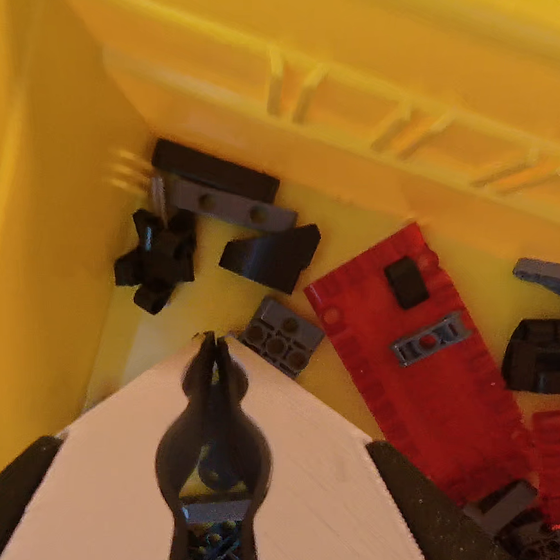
<question>Which is farther away in this picture, pixel x=313, y=231 or pixel x=329, y=12? Tell me briefly.</question>
<answer>That's pixel x=313, y=231.</answer>
<question>Tell me the distance from the viewpoint to pixel x=420, y=479. Tell me briefly.</question>
<answer>The camera is 8.6 centimeters from pixel x=420, y=479.</answer>
<question>Does pixel x=429, y=522 appear closer to the camera than pixel x=284, y=208 in this picture?</question>
<answer>Yes</answer>
